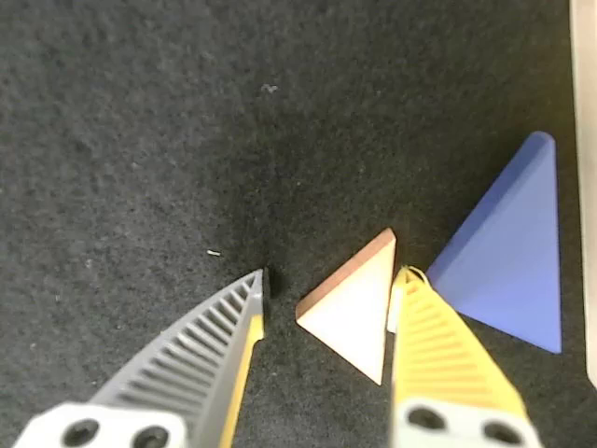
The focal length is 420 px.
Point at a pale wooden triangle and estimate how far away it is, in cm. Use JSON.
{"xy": [352, 309], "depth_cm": 11.5}
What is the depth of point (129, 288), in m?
0.114
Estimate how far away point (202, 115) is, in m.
0.095
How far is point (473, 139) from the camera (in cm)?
9.8
